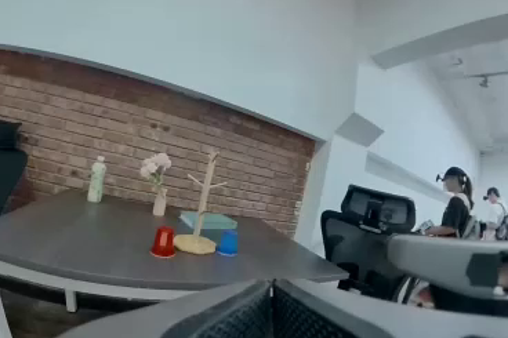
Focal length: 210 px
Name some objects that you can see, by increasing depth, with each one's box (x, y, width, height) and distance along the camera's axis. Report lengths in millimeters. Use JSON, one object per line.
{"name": "red cup", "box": [150, 226, 25, 32], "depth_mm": 553}
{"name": "blue cup", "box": [217, 230, 20, 27], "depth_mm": 700}
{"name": "light green bottle", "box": [87, 156, 19, 47], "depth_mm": 820}
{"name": "black office chair", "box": [322, 185, 94, 116], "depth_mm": 903}
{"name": "flower vase", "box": [152, 188, 15, 29], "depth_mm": 936}

